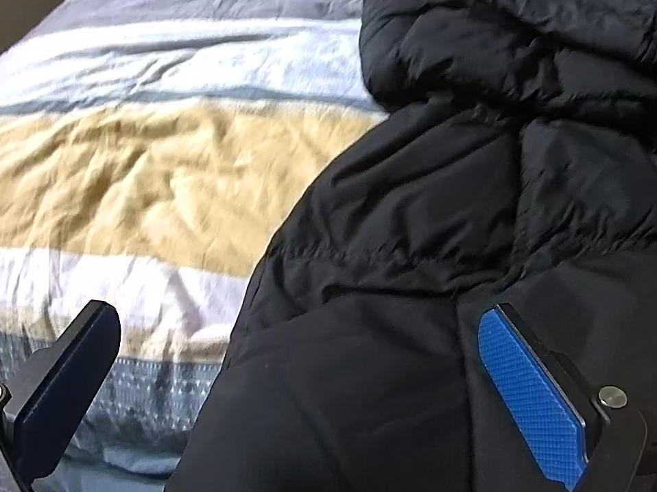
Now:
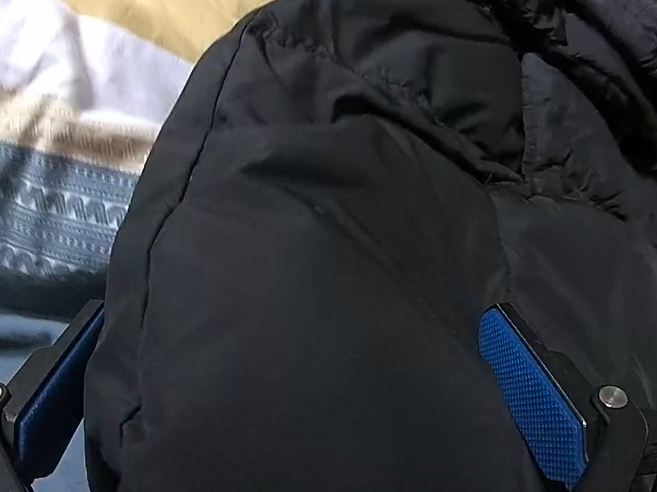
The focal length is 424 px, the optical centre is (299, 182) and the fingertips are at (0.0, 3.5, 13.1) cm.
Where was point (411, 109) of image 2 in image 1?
[381, 270]
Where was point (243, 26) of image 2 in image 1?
[268, 251]
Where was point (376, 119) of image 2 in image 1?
[346, 296]
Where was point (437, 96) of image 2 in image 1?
[415, 240]
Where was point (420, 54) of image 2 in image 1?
[390, 215]
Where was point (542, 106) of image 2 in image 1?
[538, 181]
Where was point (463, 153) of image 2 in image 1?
[423, 285]
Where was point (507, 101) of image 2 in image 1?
[488, 204]
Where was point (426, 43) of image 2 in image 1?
[397, 200]
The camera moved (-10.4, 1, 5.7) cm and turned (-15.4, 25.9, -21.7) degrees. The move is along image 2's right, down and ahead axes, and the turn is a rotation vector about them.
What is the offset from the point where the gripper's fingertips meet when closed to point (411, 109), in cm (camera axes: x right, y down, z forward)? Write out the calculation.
In image 1: (381, 270)
Lens distortion: small
With the camera's turn undone = (381, 270) rotated by (15.4, -25.9, 21.7) degrees = (172, 143)
Parallax in x = 172 - 411 = -239 px
Pixels from centre = 172 - 299 = -127 px
Depth = (focal length * move right - pixels from centre * move ahead) / parallax = (424 * (-10.4) - (-127) * 5.7) / (-239) = (-4409.6 - (-723.9)) / (-239) = -3685.7 / (-239) = 15.4 cm
Right of the camera ≈ 4.2 cm
Down from the camera ≈ -2.8 cm
Offset = (right, down, depth) - fingertips = (4.2, -2.8, 15.4) - (0.0, 3.5, 13.1) = (4.2, -6.3, 2.3) cm
Between the fingers? no
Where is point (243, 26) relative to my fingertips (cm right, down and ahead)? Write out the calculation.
In image 1: (268, 251)
Lens distortion: small
With the camera's turn undone = (268, 251) rotated by (15.4, -25.9, 21.7) degrees = (52, 79)
Parallax in x = 52 - 243 = -191 px
Pixels from centre = 52 - 299 = -247 px
Depth = (focal length * move right - pixels from centre * move ahead) / parallax = (424 * (-10.4) - (-247) * 5.7) / (-191) = (-4409.6 - (-1407.9)) / (-191) = -3001.7 / (-191) = 15.7 cm
Right of the camera ≈ -2.2 cm
Down from the camera ≈ -6.1 cm
Offset = (right, down, depth) - fingertips = (-2.2, -6.1, 15.7) - (0.0, 3.5, 13.1) = (-2.2, -9.6, 2.6) cm
Between the fingers? no
